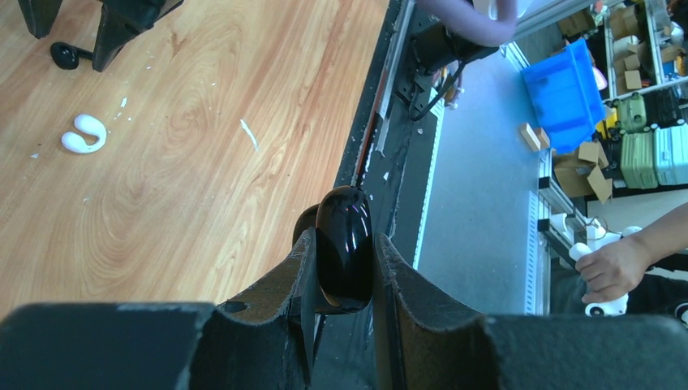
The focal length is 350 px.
**Question:** Across, is the blue bin seen at (560, 77) bigger than 10in? Reply YES or NO.
**Answer:** NO

**Question:** How far is the white earbud seen at (87, 123) to the black earbud seen at (65, 53)? (in inches) No need to be exact. Tell me briefly.
**Answer:** Best guess: 2in.

**Question:** depth from camera for the blue bin seen at (560, 77)
(in inches) No need to be exact. Tell me briefly.
**Answer:** 32in.

**Question:** How far is the white earbud seen at (87, 123) from me, looking through this camera? (in inches) No need to be exact. Answer in a sentence.
**Answer:** I'd say 10in.

